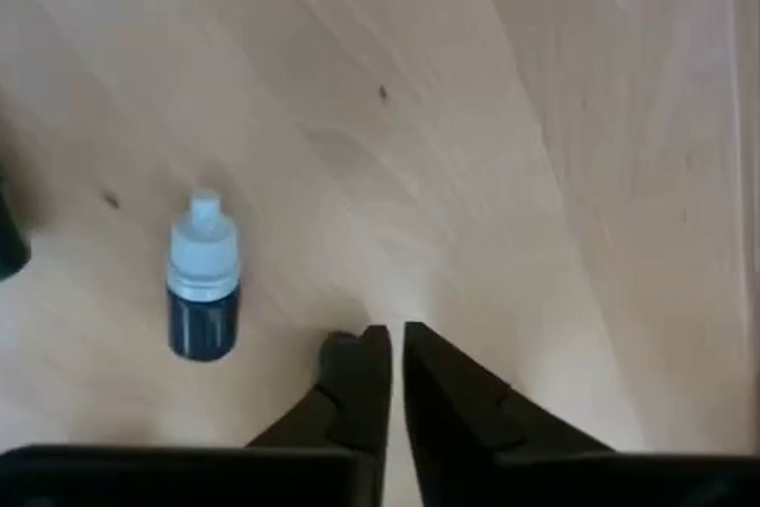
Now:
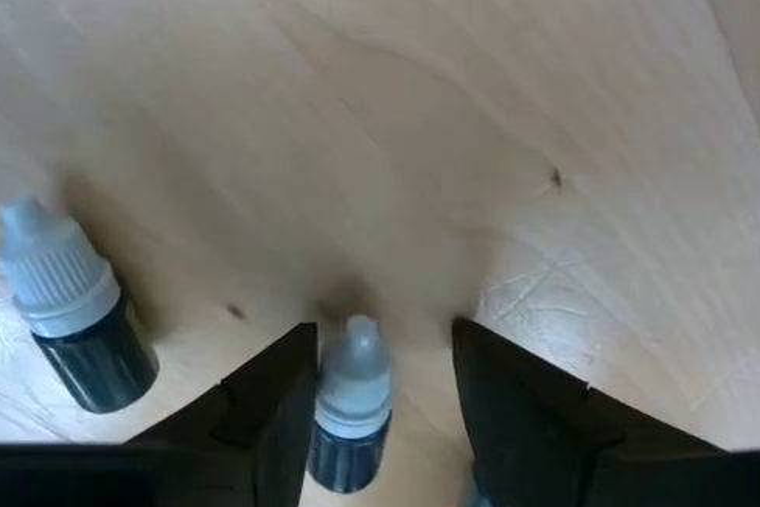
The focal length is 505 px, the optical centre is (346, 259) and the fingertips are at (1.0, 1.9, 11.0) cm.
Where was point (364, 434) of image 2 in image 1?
[212, 298]
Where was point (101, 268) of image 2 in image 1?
out of view
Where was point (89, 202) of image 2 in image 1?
out of view
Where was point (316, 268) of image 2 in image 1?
[183, 160]
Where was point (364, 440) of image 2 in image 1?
[213, 305]
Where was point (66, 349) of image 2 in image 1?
out of view
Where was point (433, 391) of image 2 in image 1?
[285, 281]
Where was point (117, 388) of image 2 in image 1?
out of view
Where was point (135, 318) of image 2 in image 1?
[11, 199]
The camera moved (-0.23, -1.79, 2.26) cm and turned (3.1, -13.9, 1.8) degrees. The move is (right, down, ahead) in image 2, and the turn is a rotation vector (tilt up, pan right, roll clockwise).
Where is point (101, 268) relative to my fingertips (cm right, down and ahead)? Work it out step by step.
In image 1: out of view, so can't triangulate
Depth ≈ 9.4 cm
Right of the camera = (x − centre x) × depth ÷ focal length = (101 − 346) × 9.4 ÷ 505 = -4.6 cm
Down from the camera = (y − centre y) × depth ÷ focal length = (268 − 259) × 9.4 ÷ 505 = 0.2 cm
Offset = (right, down, depth) − fingertips = (-4.6, 0.2, 9.4) − (1.0, 1.9, 11.0) = (-5.6, -1.7, -1.6) cm
Would the fingertips close on that exact spot? no
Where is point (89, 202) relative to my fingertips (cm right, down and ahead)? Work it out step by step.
In image 1: out of view, so can't triangulate
Depth ≈ 9.7 cm
Right of the camera = (x − centre x) × depth ÷ focal length = (89 − 346) × 9.7 ÷ 505 = -4.9 cm
Down from the camera = (y − centre y) × depth ÷ focal length = (202 − 259) × 9.7 ÷ 505 = -1.1 cm
Offset = (right, down, depth) − fingertips = (-4.9, -1.1, 9.7) − (1.0, 1.9, 11.0) = (-5.9, -3.0, -1.3) cm
Would the fingertips close on that exact spot? no
